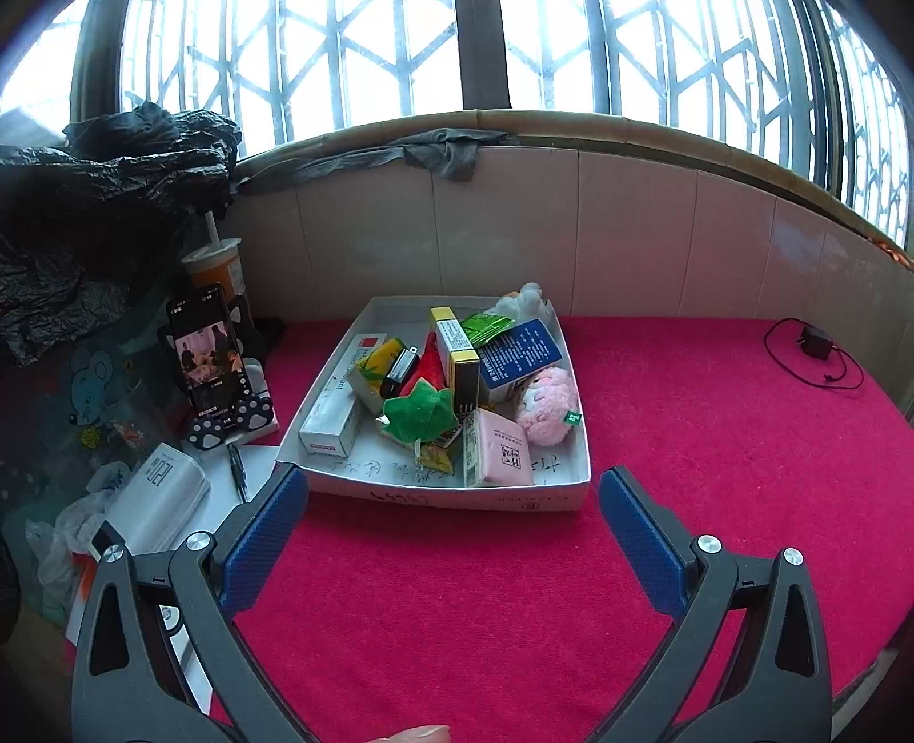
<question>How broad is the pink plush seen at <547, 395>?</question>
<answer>5.5 cm</answer>
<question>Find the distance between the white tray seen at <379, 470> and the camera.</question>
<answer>29.8 cm</answer>
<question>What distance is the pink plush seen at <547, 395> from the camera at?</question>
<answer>29.5 cm</answer>
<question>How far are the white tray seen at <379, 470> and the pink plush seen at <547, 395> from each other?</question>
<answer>16.1 cm</answer>
